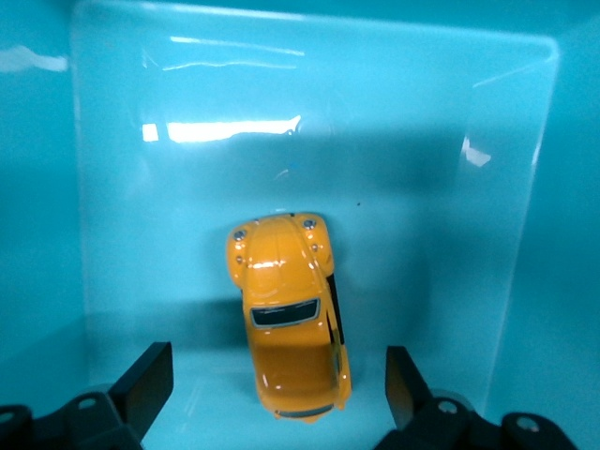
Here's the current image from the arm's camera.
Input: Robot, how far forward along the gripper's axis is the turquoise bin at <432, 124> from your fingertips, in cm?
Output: 1.8 cm.
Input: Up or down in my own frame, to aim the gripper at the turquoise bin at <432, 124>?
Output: Up.
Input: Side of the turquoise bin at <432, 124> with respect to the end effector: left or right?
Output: Right.
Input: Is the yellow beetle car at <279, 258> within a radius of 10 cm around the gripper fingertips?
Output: Yep.
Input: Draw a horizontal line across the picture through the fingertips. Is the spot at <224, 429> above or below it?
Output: Below.
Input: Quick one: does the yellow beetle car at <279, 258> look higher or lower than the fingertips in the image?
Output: Higher.
